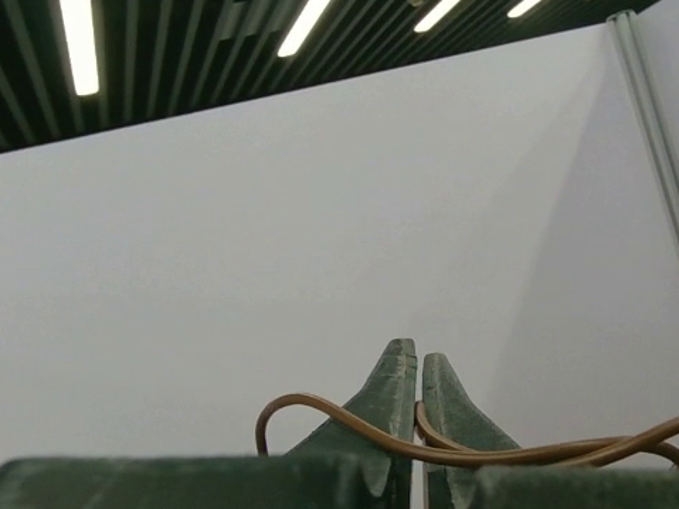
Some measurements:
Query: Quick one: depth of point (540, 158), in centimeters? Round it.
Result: Approximately 85 centimeters
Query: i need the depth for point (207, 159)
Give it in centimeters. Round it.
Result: Approximately 70 centimeters
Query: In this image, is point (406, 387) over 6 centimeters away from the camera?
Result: Yes
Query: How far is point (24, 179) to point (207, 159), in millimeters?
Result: Approximately 176 millimeters
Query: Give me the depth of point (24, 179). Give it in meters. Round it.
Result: Approximately 0.65 meters
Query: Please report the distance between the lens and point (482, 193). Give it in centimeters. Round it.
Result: Approximately 81 centimeters
